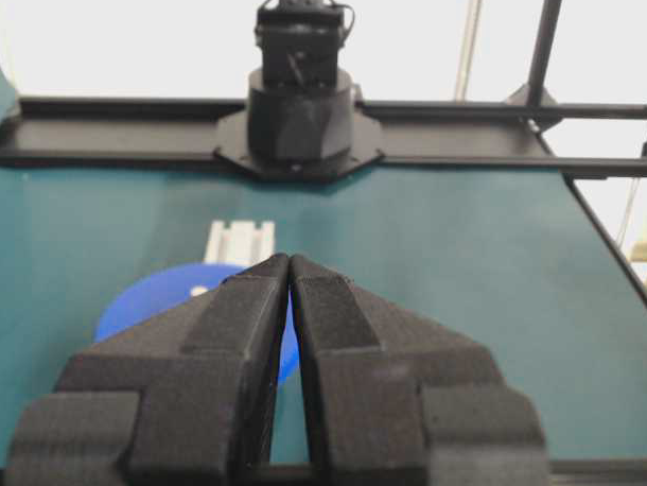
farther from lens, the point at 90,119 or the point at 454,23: the point at 454,23
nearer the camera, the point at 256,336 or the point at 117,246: the point at 256,336
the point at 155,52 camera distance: 128.4 centimeters
